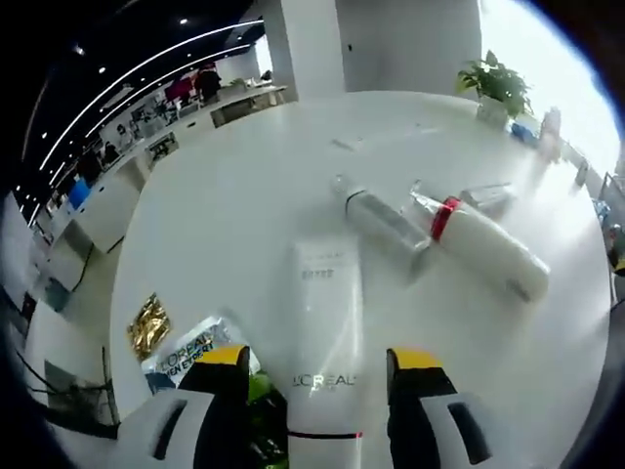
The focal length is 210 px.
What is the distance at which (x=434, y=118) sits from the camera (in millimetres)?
445

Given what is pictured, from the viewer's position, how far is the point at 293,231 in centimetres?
21.1

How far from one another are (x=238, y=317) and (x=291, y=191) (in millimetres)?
168

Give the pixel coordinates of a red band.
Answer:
[444,218]

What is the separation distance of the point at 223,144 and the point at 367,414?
61.1 centimetres

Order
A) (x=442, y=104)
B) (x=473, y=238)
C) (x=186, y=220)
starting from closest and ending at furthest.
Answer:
(x=473, y=238) → (x=186, y=220) → (x=442, y=104)

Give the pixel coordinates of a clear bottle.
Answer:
[376,215]

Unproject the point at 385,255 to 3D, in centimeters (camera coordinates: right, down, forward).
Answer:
(5.8, 0.0, 17.9)

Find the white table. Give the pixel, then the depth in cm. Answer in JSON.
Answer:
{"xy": [225, 205], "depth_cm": 26.0}

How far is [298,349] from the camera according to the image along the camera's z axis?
137mm

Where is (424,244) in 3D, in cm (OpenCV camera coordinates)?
(8.4, -0.9, 15.1)

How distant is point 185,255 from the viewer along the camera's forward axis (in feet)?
0.698

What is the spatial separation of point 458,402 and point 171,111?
4.705 m

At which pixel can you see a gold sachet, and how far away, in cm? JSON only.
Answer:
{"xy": [148, 325], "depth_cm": 15.7}

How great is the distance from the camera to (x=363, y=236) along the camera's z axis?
7.68 inches

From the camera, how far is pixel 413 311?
145mm

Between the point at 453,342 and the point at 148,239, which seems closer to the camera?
the point at 453,342

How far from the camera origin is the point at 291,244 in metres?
0.200

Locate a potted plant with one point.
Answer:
(498,86)

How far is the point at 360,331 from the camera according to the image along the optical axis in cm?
14.2

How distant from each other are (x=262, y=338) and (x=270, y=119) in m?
0.634

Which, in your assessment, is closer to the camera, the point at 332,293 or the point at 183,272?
the point at 332,293
